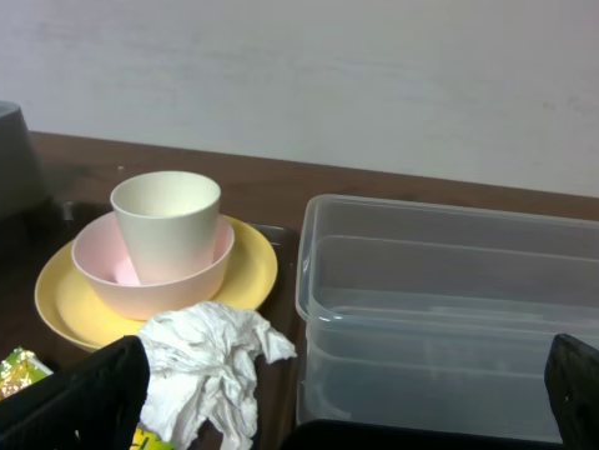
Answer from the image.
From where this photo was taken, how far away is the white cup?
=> About 322 mm
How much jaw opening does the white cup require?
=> About 68 mm
